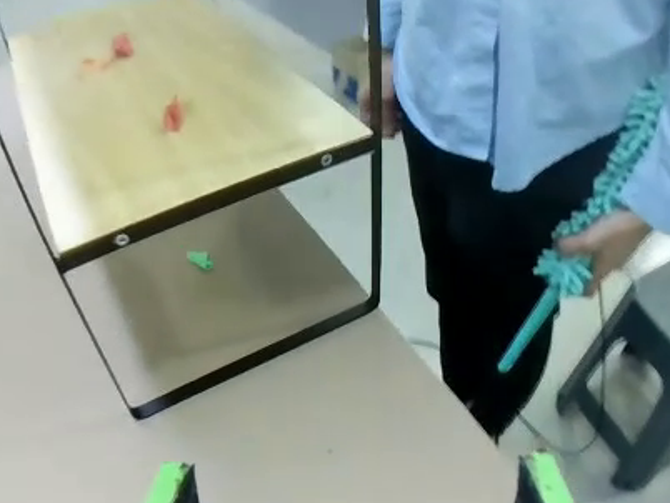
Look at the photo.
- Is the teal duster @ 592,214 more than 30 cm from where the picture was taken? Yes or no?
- Yes.
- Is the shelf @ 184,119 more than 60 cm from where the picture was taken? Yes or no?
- No.
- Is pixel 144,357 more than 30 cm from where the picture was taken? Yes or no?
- Yes.
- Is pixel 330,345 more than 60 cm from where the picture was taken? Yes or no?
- No.
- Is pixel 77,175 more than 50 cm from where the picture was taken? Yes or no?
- No.
